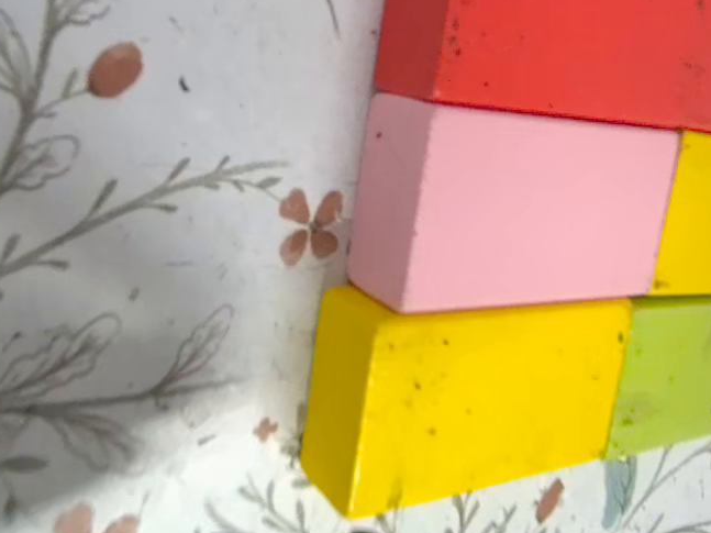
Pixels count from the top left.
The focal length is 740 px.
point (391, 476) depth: 11.9 cm
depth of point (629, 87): 12.4 cm
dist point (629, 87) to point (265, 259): 6.6 cm
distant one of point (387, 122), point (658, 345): point (658, 345)
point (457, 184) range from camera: 11.0 cm
